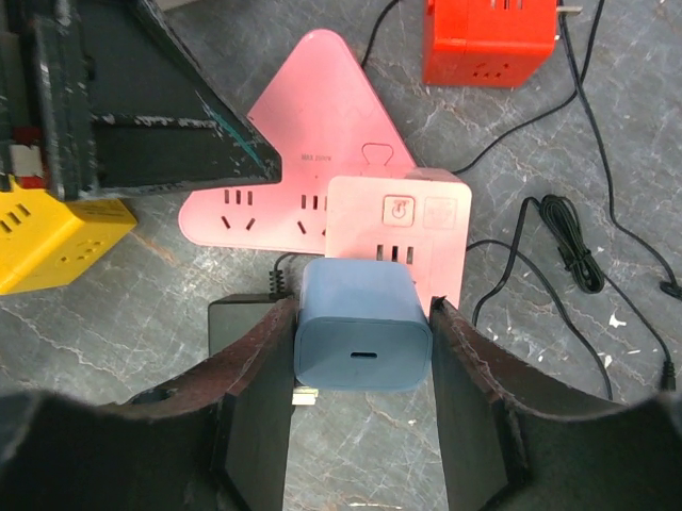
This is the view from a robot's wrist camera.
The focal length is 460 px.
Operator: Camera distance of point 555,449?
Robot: approx. 4.8 centimetres
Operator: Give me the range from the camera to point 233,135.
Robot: approx. 18.1 centimetres
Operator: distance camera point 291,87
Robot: approx. 23.9 centimetres
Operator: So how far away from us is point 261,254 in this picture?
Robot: approx. 28.7 centimetres
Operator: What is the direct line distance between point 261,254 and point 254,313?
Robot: approx. 4.4 centimetres
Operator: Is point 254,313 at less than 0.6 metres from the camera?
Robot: yes
